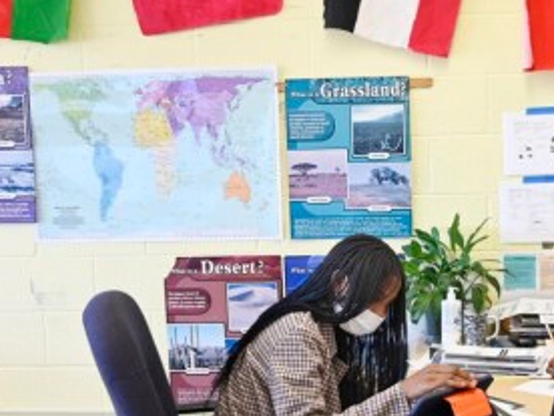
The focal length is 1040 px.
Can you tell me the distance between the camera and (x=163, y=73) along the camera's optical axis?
3650 mm

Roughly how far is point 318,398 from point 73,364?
1748 mm

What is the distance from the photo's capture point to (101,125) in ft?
12.1

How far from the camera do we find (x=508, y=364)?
2.71 m

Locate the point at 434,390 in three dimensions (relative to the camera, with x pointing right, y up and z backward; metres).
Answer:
(0.33, -0.38, -2.12)

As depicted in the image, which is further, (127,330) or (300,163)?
(300,163)

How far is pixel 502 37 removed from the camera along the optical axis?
11.3 ft

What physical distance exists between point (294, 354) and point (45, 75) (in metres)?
1.83

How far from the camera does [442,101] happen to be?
138 inches

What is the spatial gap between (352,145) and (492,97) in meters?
0.50

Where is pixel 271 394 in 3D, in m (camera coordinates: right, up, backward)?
(-0.01, -0.42, -2.31)

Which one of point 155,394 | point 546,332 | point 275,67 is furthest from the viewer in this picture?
point 275,67

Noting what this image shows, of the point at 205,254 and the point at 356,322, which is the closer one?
the point at 356,322

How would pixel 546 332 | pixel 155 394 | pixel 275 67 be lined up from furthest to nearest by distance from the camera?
pixel 275 67
pixel 546 332
pixel 155 394

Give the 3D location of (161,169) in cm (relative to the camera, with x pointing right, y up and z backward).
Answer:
(-40, 13, -367)

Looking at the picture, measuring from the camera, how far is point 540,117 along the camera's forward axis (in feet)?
11.3

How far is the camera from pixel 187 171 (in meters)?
3.66

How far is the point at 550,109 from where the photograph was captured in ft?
11.3

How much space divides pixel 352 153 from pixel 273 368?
1.38 m

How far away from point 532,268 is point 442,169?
457 mm

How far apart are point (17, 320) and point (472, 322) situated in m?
1.71

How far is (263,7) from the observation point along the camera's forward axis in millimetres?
3564

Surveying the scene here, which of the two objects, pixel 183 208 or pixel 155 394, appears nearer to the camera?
pixel 155 394
